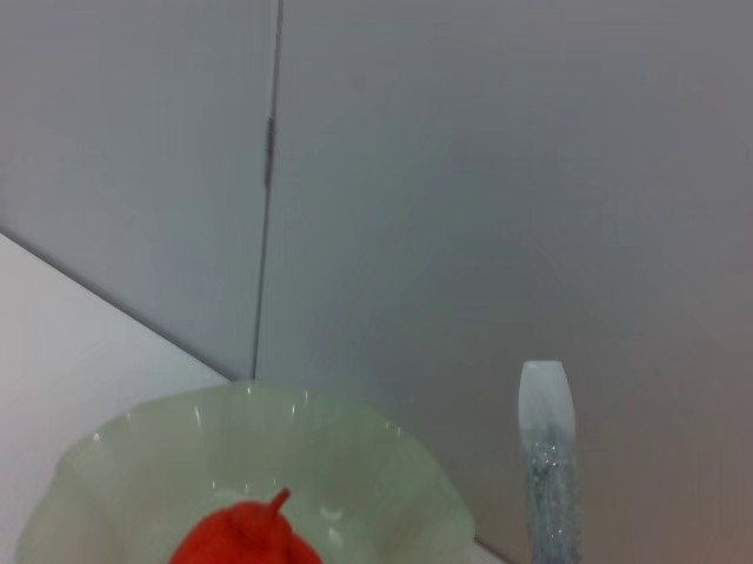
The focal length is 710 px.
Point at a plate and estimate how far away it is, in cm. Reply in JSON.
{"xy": [107, 471], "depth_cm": 39.4}
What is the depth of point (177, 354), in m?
0.59
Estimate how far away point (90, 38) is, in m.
0.57
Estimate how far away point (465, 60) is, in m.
0.38
